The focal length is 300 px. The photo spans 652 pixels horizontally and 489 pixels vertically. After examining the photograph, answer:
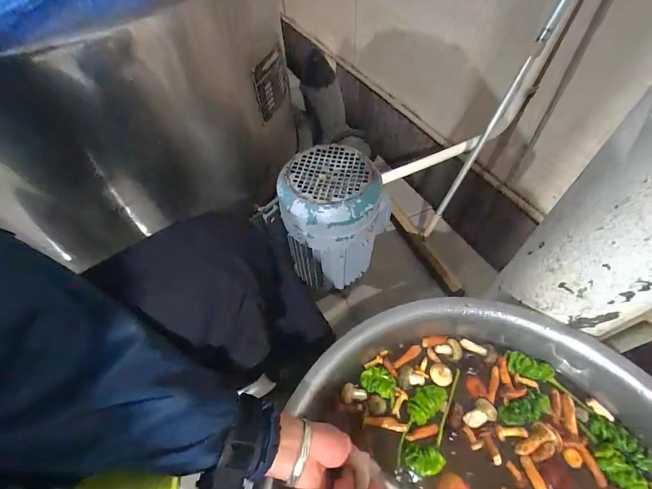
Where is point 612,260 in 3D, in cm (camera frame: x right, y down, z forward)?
(31.8, 1.8, 33.0)

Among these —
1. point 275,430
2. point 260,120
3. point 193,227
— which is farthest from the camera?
point 260,120

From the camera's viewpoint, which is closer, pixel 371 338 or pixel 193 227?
pixel 371 338

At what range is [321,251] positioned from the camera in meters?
0.491

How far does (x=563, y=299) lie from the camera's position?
1.319 ft

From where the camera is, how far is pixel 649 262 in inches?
12.03

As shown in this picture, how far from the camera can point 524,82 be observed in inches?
28.86

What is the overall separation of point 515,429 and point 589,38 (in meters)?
0.779

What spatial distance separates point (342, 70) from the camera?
51.53 inches

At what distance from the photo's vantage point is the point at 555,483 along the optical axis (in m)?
0.368

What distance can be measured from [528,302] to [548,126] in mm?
571

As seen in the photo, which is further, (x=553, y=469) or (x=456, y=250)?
(x=456, y=250)

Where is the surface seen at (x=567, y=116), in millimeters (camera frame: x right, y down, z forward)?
(600, -317, 736)

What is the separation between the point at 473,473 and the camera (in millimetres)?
375

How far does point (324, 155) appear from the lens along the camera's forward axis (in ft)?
1.575

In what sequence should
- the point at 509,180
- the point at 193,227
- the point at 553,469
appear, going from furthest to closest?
the point at 509,180 > the point at 193,227 > the point at 553,469

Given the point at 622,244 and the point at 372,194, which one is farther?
the point at 372,194

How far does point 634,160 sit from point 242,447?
45.5 centimetres

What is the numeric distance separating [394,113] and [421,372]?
3.642 feet

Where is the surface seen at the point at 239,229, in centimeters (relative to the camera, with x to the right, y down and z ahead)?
(-15.5, -2.7, 53.3)

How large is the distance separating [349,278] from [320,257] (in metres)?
0.107

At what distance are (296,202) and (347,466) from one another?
0.331 meters

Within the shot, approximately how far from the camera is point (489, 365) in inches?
17.73
